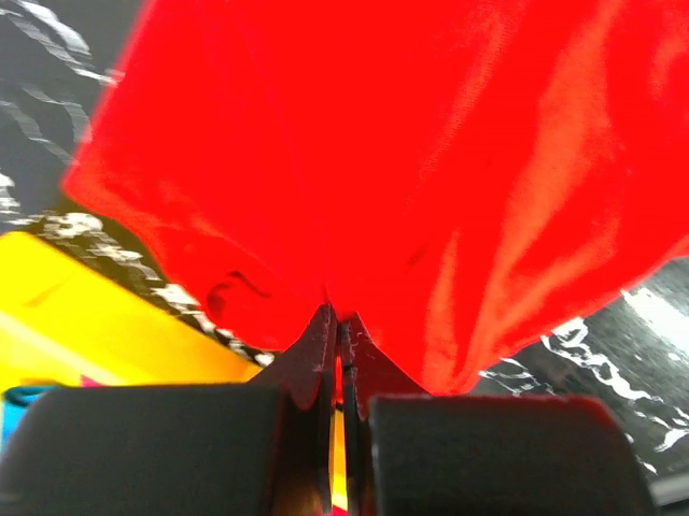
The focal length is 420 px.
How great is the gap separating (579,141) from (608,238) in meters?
0.044

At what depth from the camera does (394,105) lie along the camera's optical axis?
0.530 feet

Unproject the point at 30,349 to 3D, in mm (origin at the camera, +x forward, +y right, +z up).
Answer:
(333, -253, -71)

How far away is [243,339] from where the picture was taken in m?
0.233

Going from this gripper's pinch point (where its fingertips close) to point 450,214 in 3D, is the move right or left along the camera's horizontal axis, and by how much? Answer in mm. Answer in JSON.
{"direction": "right", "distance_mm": 47}

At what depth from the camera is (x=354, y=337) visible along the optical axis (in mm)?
109

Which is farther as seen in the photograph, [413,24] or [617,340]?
[617,340]

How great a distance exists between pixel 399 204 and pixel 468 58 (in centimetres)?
6.0

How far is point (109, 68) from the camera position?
0.188 meters

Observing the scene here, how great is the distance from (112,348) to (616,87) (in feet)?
0.871

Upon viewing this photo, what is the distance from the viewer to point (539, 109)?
0.154 metres

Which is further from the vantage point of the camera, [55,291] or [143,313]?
[143,313]

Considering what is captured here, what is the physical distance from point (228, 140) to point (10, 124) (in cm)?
13.2

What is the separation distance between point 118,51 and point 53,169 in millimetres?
89

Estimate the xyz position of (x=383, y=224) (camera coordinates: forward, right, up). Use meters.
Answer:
(0.184, 0.016, 0.017)

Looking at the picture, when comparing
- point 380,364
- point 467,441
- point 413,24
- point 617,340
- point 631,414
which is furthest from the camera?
point 631,414

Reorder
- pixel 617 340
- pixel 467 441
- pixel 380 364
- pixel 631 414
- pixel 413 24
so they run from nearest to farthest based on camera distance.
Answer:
pixel 467 441 → pixel 380 364 → pixel 413 24 → pixel 617 340 → pixel 631 414

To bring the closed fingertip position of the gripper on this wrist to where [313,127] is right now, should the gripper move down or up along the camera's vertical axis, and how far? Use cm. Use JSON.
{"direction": "up", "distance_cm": 7.4}

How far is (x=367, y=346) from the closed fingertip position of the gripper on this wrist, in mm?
47

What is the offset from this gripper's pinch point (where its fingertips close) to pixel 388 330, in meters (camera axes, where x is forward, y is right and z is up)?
(0.061, 0.023, -0.015)

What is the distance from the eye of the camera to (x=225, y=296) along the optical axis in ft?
0.756

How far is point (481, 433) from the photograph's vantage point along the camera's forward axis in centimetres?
3.2

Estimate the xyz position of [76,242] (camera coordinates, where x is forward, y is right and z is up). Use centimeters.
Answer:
(25.9, -16.8, 1.2)

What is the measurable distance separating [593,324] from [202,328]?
228 mm

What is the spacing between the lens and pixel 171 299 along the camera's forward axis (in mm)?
268

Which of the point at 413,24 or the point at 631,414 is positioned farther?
the point at 631,414

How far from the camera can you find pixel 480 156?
16.6cm
